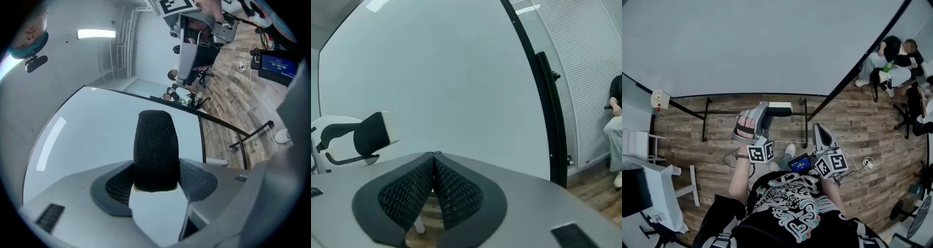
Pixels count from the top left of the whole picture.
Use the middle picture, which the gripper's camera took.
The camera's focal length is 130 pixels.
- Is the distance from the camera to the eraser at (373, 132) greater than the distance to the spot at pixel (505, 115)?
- no
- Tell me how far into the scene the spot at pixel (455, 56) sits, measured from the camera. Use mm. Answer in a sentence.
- The depth is 281 millimeters.
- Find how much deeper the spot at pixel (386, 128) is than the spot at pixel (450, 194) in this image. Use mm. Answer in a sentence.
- My estimate is 65 millimeters.
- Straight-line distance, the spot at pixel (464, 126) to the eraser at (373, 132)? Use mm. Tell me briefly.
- Roughly 201 millimeters in a straight line.
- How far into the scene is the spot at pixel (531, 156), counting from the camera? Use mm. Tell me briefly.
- Looks like 300 millimeters.
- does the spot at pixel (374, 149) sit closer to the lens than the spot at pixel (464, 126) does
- yes
